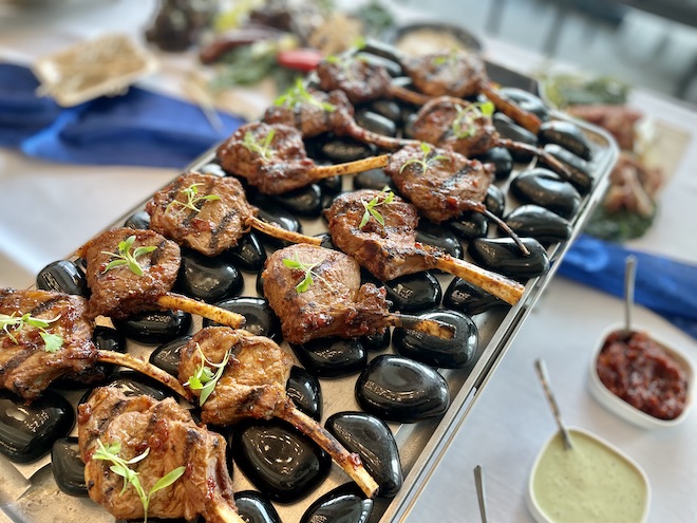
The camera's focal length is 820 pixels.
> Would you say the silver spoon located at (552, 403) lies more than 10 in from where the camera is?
Yes
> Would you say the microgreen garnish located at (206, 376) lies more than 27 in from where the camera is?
No
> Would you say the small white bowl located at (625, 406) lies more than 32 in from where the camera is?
No
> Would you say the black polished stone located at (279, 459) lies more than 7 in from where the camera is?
Yes
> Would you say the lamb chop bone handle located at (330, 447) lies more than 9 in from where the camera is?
Yes
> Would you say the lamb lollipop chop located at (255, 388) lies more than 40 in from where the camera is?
No
